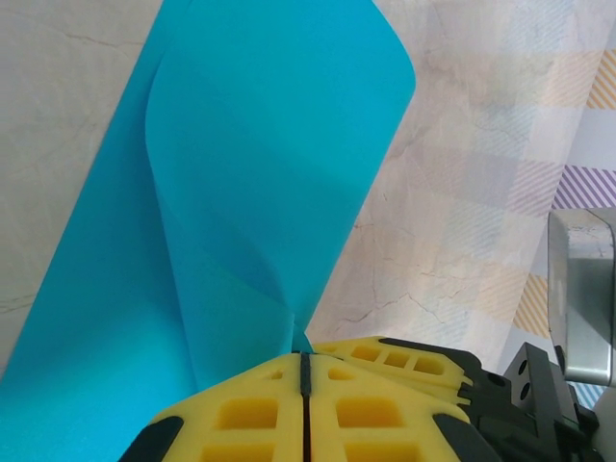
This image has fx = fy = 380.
### Is the spot at pixel [447, 38] or the spot at pixel [90, 303] the nearer one?
[1] the spot at pixel [90, 303] [2] the spot at pixel [447, 38]
1

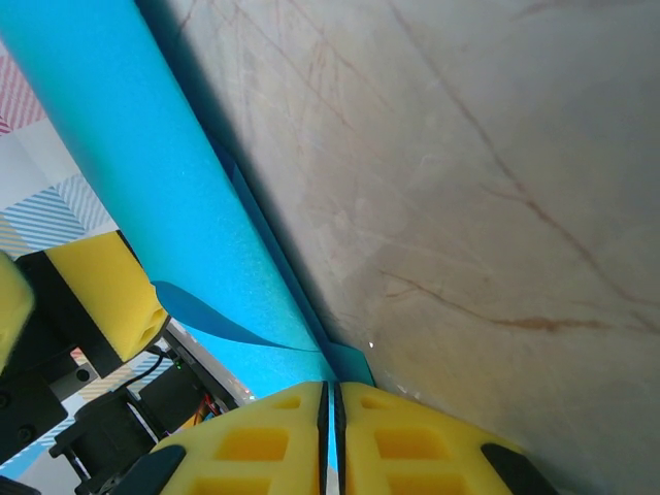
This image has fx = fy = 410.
### Is the spot at pixel [259, 327] or the spot at pixel [171, 64] the nearer one?
[1] the spot at pixel [259, 327] [2] the spot at pixel [171, 64]
2

